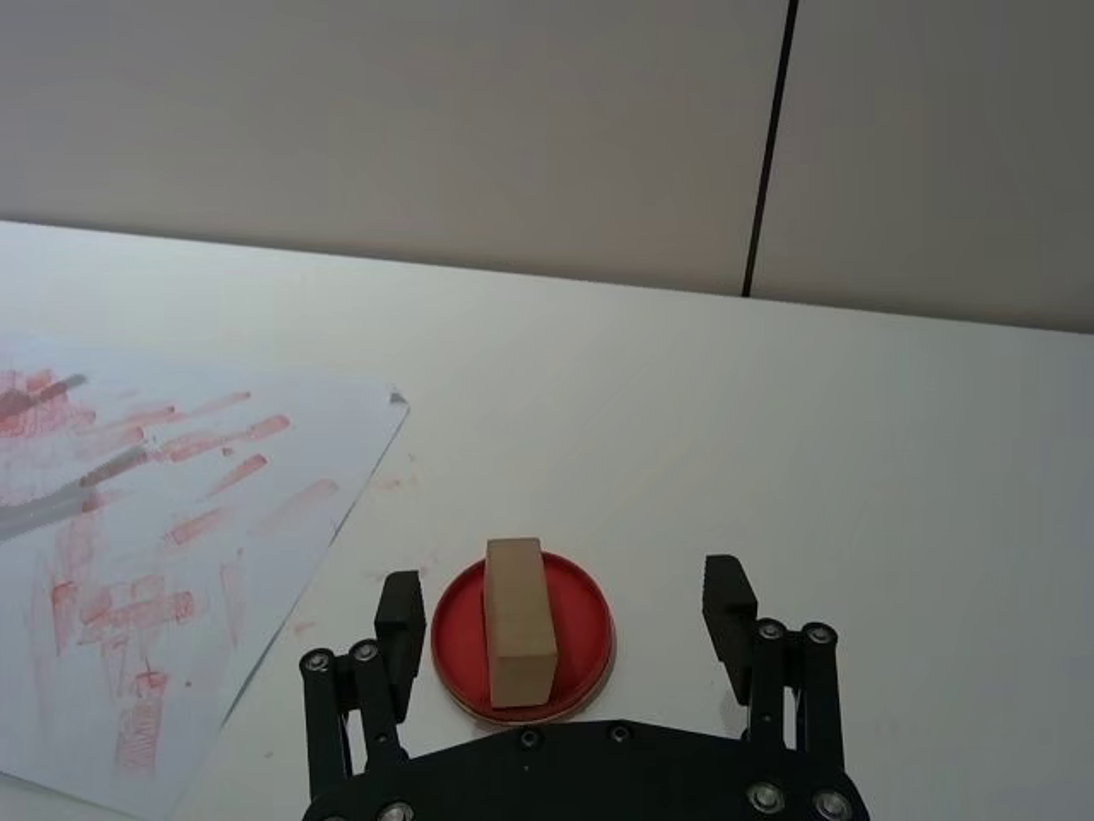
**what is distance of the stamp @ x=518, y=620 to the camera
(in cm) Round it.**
21 cm

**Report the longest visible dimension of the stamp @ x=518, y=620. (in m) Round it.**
0.05 m

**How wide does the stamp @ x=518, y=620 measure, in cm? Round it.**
2 cm

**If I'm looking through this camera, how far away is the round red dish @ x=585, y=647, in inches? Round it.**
10 in

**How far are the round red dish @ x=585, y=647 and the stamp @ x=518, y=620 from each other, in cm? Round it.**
4 cm

